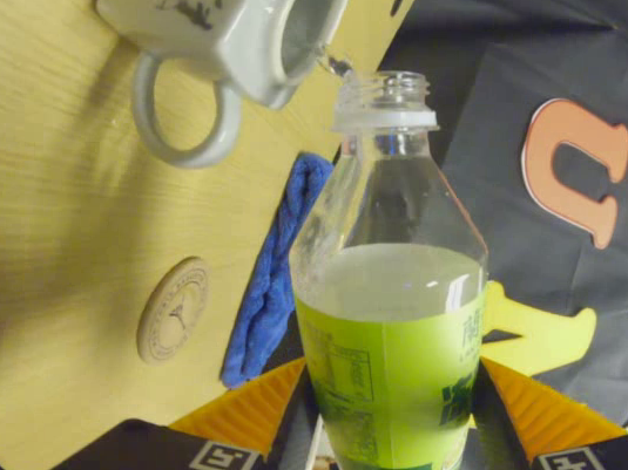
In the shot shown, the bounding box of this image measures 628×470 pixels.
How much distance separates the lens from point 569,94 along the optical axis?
681 millimetres

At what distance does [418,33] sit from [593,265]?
718 millimetres

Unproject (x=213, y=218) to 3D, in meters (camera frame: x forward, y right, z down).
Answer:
(0.317, -0.088, -0.014)

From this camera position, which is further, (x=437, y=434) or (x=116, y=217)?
(x=116, y=217)

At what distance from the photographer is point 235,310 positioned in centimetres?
45.9

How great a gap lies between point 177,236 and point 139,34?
0.191m

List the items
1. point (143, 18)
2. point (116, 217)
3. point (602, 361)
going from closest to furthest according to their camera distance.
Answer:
point (143, 18)
point (116, 217)
point (602, 361)

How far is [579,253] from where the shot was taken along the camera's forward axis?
655mm

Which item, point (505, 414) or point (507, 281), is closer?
point (505, 414)

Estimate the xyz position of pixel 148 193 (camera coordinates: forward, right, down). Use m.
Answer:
(0.212, -0.101, -0.025)

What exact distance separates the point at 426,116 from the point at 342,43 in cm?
39.0

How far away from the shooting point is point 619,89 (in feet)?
2.239

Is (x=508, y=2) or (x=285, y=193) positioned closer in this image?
(x=285, y=193)

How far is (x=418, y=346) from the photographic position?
91 mm

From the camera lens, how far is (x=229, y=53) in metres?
0.085

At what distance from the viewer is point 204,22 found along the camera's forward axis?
0.079 meters

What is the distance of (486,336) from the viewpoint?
630 millimetres

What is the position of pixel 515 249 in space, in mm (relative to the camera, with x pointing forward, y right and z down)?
(652, 385, 38)

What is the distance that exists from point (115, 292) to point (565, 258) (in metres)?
0.778

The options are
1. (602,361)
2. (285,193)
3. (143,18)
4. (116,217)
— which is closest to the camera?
(143,18)

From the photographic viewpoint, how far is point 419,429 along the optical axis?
0.102 meters

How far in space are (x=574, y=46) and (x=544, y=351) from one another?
869mm

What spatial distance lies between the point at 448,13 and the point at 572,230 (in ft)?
2.153
